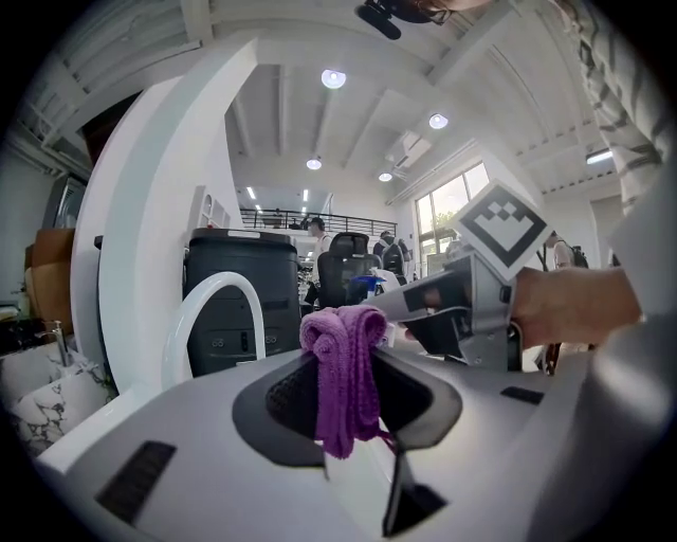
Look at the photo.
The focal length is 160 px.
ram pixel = Not in the image
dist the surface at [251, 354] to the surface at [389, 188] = 771 centimetres
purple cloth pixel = [344, 372]
